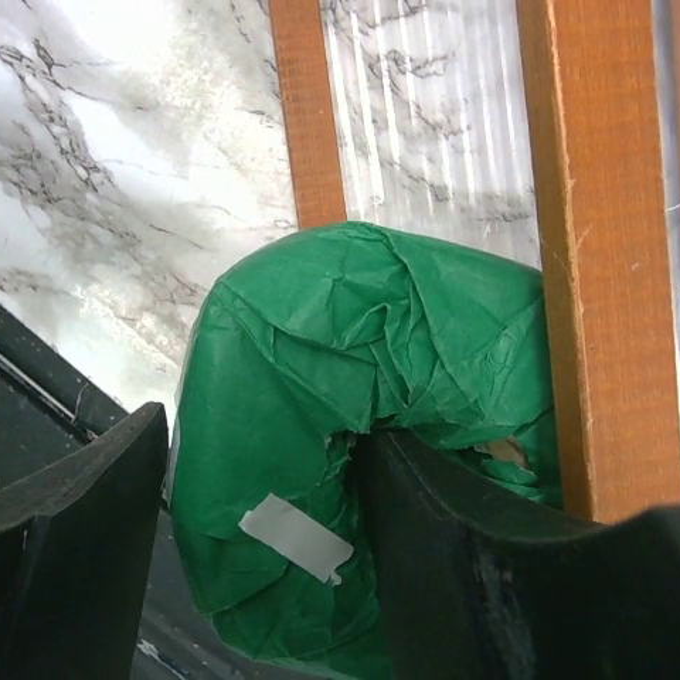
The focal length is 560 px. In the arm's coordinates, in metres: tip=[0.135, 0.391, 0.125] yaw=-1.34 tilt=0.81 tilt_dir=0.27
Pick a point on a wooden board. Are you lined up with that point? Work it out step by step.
Wooden board: at (585, 48)
Going straight down, the gripper lands at: (260, 416)
Offset right in the picture ~ 0.059 m
Offset up in the picture ~ 0.070 m
Picture right, in the arm's axes = (cos(yaw), sin(yaw)) = (cos(-1.34), sin(-1.34)) = (0.229, -0.973)
Picture up, in the arm's axes = (-sin(yaw), cos(yaw)) = (0.973, 0.229)
Move = offset right * picture right + offset up * picture up = 0.059 * (0.229, -0.973) + 0.070 * (0.973, 0.229) = (0.082, -0.041) m
New position = tip + move = (0.135, 0.391) + (0.082, -0.041) = (0.217, 0.350) m
Length of the move = sqrt(0.082**2 + (-0.041)**2) = 0.092 m
Lined up (within 0.02 m)? 0.092 >= 0.02, so no
